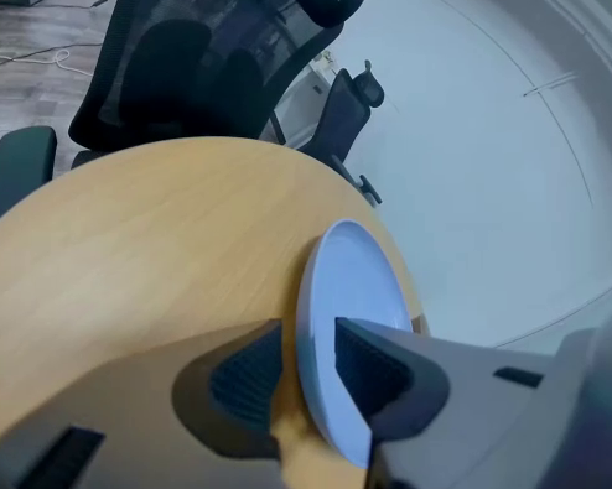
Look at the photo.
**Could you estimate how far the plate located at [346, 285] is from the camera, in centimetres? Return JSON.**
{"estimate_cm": 18.7}

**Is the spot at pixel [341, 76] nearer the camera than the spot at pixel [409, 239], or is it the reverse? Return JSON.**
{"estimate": "spot at pixel [341, 76]"}

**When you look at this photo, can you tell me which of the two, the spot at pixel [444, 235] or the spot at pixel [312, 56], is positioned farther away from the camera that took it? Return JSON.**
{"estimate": "spot at pixel [444, 235]"}

